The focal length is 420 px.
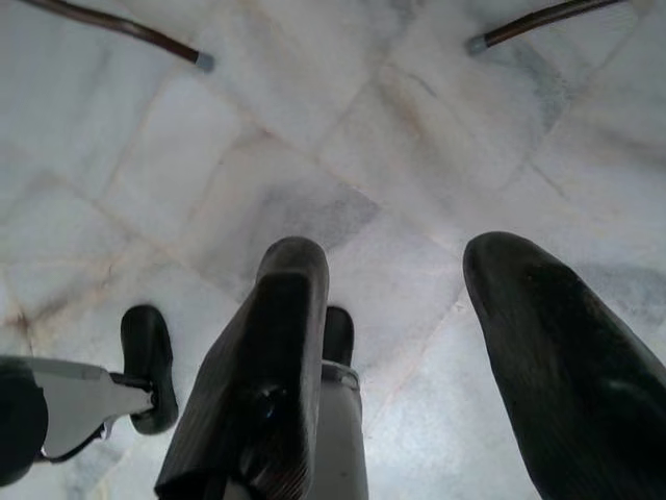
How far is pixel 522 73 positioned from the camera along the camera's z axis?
67.4 centimetres

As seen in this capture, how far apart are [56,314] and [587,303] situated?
0.768 metres

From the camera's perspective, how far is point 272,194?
668 millimetres

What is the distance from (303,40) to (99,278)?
503mm

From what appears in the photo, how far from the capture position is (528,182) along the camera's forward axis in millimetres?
665

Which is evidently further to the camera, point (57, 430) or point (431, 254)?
point (431, 254)

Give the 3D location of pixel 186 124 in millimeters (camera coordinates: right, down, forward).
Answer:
(-229, -194, 674)

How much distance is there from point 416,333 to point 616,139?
44.9cm

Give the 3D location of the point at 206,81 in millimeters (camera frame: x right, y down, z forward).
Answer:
(-198, -264, 677)

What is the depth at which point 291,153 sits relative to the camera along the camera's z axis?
0.670 metres

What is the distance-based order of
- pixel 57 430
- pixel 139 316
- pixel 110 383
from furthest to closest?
1. pixel 139 316
2. pixel 110 383
3. pixel 57 430

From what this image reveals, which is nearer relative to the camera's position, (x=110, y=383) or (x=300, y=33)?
(x=110, y=383)

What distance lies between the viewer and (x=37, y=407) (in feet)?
1.183

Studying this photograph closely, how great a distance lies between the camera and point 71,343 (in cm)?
66.3

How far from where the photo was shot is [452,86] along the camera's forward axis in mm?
673

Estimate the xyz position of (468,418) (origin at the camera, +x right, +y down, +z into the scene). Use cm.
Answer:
(21.5, 26.7, 64.5)

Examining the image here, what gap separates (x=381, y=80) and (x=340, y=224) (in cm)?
24.2

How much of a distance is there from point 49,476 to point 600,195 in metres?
0.973

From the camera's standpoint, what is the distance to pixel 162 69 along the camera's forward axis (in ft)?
2.226

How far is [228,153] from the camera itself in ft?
2.203

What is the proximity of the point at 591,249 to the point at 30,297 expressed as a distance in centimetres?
89.5

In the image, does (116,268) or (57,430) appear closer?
(57,430)

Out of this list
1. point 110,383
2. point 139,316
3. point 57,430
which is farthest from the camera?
point 139,316
